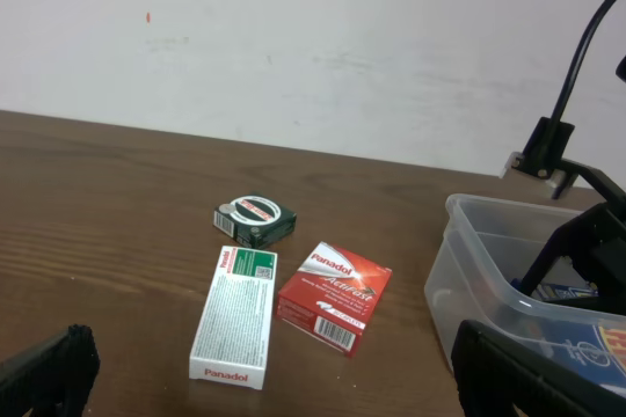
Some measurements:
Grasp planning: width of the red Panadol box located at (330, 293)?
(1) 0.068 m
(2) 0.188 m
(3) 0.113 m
1
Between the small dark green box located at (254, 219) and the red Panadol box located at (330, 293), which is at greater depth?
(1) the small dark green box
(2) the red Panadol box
1
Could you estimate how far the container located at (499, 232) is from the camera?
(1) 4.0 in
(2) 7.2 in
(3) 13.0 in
3
